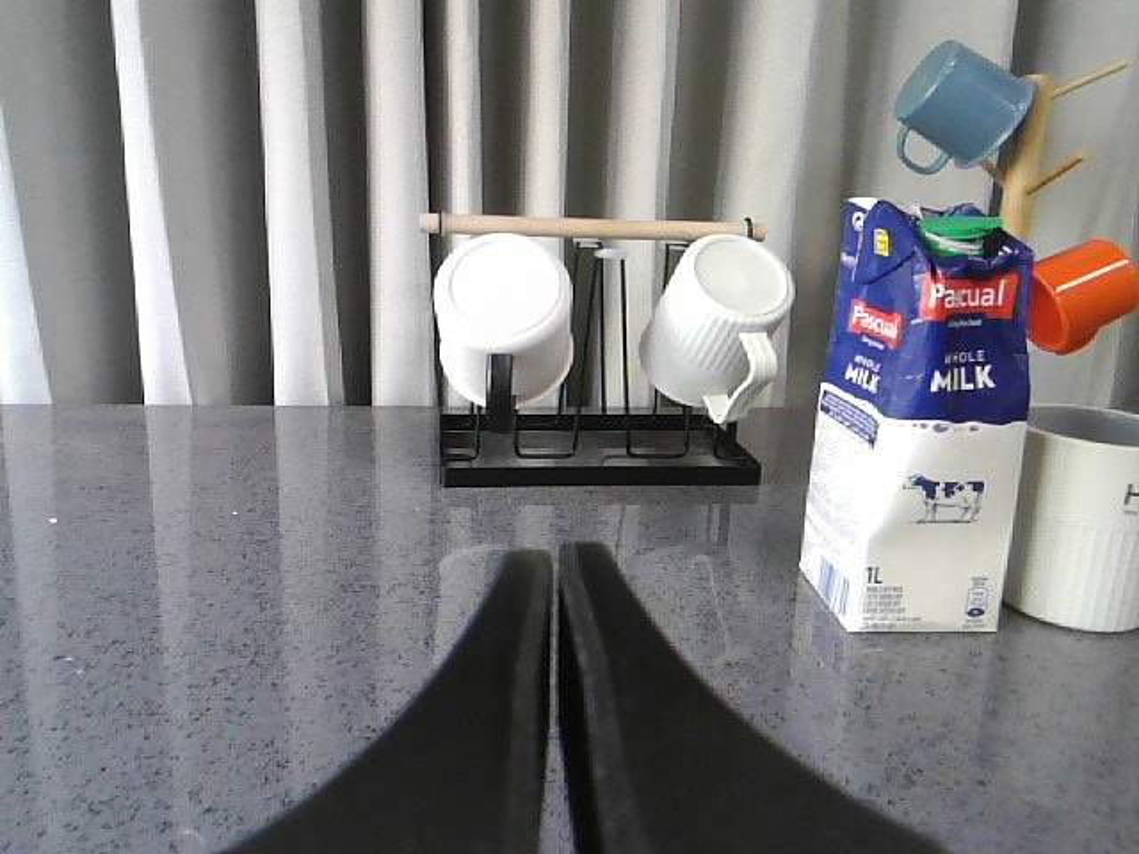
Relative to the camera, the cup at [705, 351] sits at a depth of 55.8 cm.
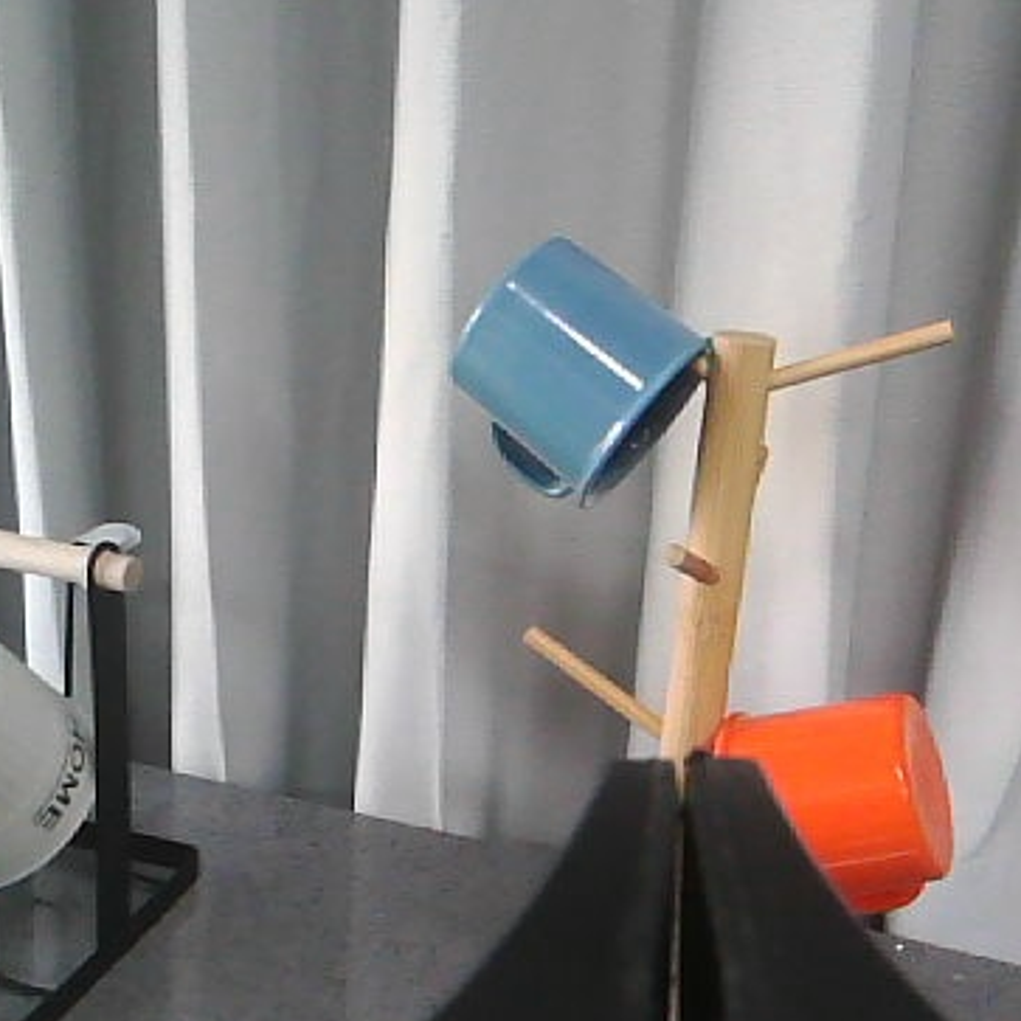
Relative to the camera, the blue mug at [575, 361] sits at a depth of 45.5 cm.
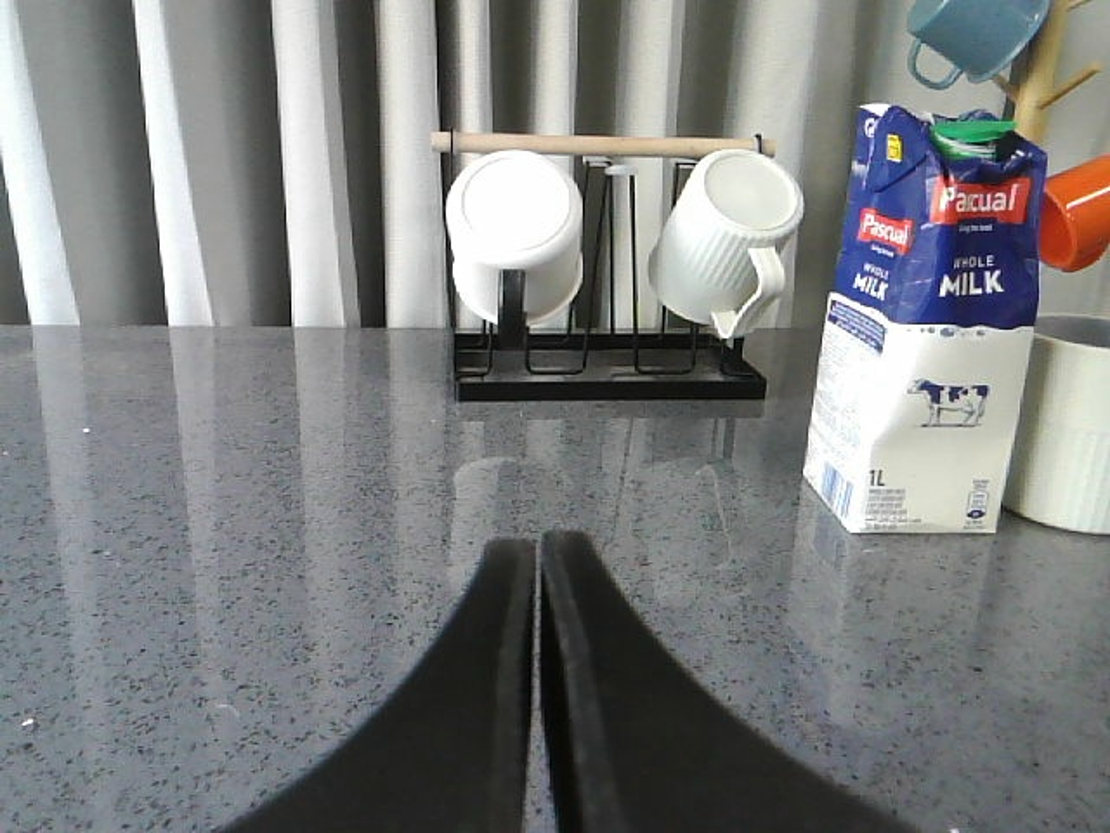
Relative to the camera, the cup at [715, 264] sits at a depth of 55.1 cm.
